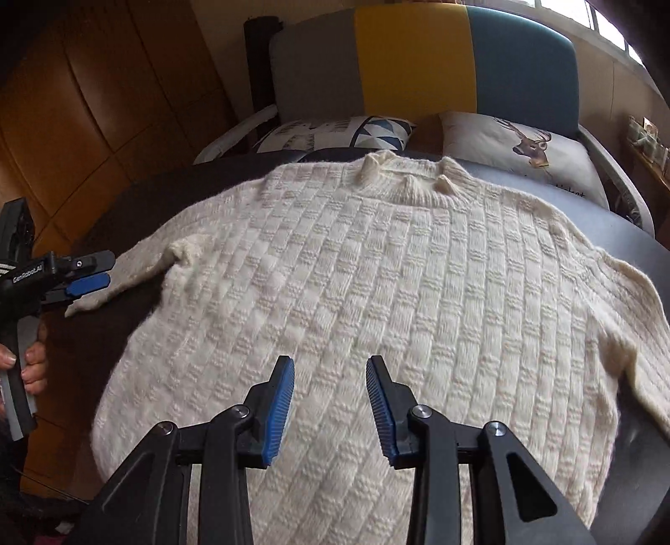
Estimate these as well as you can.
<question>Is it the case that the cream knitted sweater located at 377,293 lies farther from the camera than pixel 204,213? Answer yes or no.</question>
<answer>no</answer>
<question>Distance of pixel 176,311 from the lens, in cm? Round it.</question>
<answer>22</answer>
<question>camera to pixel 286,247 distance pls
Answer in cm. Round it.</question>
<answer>24</answer>
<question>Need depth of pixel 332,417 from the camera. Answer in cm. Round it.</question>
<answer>15</answer>
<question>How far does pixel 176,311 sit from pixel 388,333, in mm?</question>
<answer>201</answer>
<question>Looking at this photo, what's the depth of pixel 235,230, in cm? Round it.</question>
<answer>28</answer>
